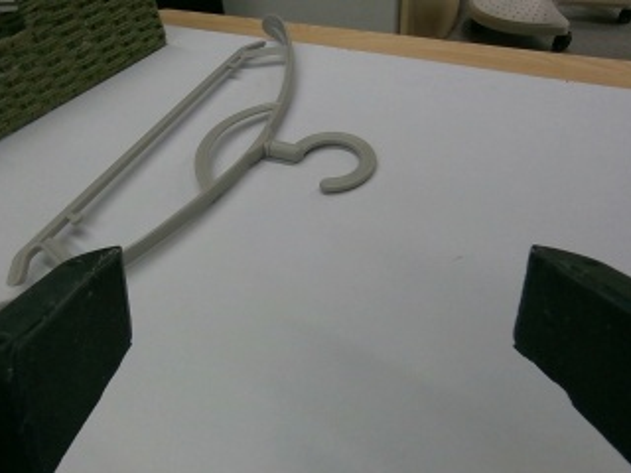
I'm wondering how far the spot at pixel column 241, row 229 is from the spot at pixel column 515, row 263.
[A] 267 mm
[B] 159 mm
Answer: [B] 159 mm
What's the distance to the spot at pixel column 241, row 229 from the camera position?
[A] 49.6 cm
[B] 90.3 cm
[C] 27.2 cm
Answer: [C] 27.2 cm
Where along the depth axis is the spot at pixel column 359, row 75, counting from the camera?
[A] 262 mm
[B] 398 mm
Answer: [B] 398 mm
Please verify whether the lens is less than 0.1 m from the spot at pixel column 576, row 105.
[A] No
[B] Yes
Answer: [A] No
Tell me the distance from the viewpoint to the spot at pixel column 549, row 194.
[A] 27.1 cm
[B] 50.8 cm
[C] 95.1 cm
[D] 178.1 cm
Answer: [A] 27.1 cm
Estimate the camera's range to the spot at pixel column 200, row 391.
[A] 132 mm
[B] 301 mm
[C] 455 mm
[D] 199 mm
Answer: [D] 199 mm
